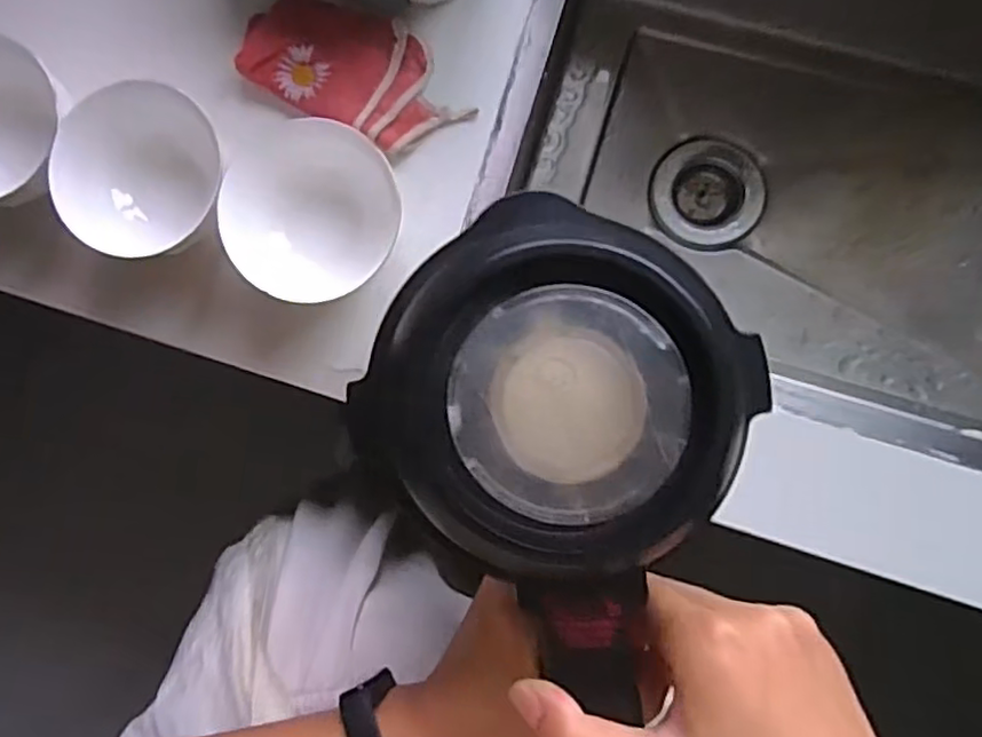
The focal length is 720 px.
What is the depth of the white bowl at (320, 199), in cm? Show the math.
Edges: (308, 117), (308, 305)
Real span ≈ 13.2 cm
Span in pixels = 305 − 117 = 188 px
Distance from the camera = focal length × real span ÷ span in pixels = 720 × 13.2 ÷ 188 = 50.6 cm
